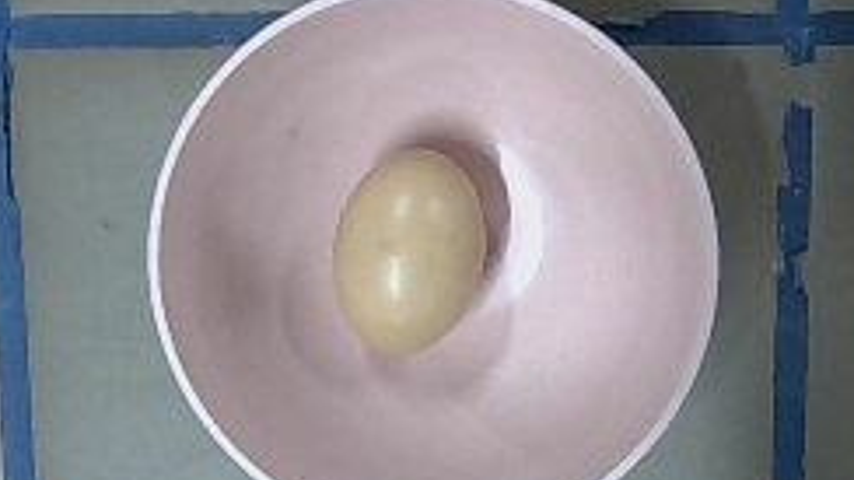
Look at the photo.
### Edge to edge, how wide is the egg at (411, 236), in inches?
1.6 inches

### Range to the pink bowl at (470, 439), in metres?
0.466 metres

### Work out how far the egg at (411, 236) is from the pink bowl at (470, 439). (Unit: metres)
0.063 metres

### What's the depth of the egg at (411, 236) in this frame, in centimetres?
44.5 centimetres

